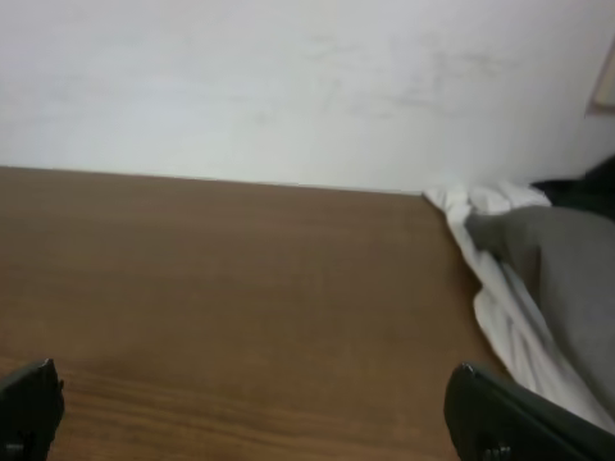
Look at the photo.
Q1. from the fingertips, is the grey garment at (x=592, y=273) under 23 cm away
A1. no

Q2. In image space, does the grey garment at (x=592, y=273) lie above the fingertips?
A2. yes

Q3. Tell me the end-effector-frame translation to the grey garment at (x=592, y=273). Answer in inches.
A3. 9.9 in right, 3.4 in down, 7.7 in forward

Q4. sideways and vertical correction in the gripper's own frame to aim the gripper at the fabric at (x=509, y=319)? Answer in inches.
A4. 8.1 in right, 5.3 in down

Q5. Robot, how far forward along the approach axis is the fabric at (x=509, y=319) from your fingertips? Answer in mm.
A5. approx. 205 mm

